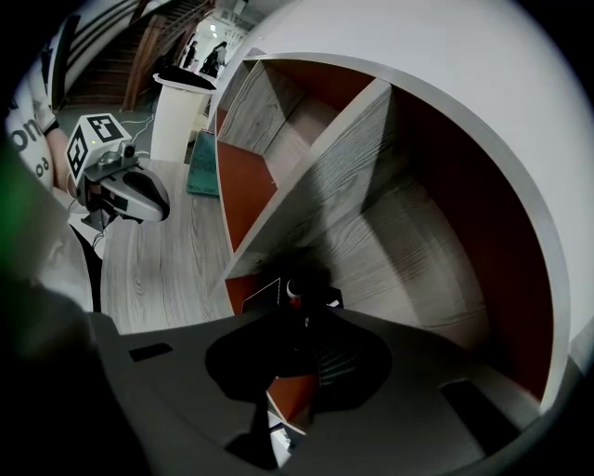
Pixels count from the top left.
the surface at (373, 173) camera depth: 0.108 meters
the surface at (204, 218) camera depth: 0.506 meters
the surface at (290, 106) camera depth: 0.262 meters
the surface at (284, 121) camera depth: 0.292 meters
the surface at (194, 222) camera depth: 0.467 meters
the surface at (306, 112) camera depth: 0.246 meters
